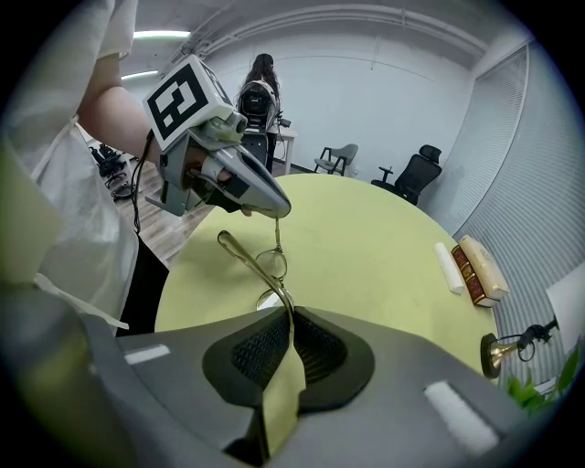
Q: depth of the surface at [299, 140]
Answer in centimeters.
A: 227.2 centimeters.
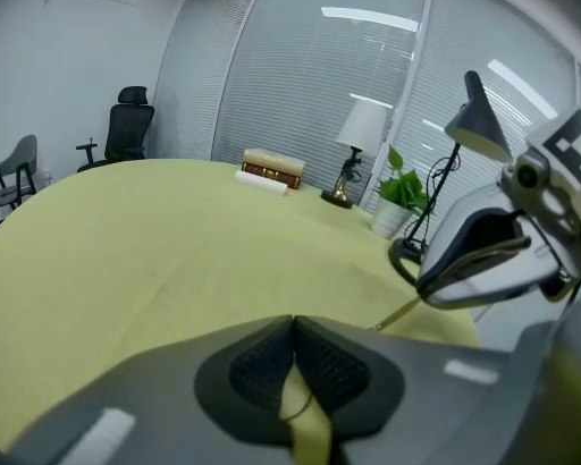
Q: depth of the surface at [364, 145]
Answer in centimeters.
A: 49.9 centimeters.
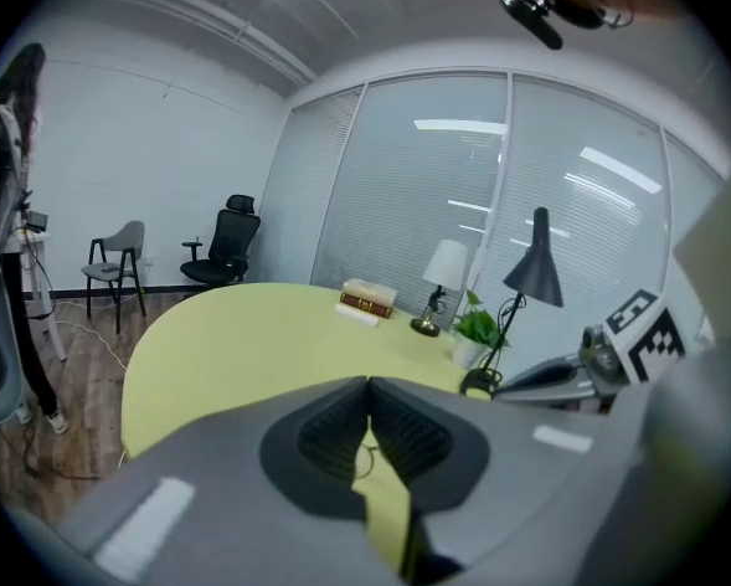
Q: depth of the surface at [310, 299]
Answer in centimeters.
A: 73.5 centimeters.
